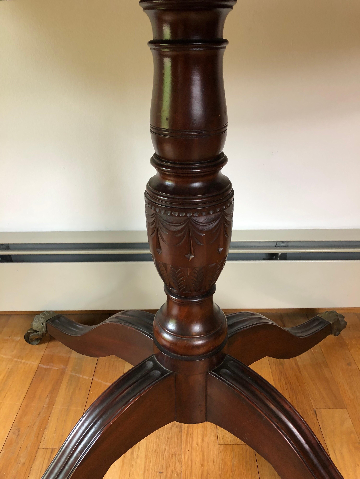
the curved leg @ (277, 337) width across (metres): 0.06
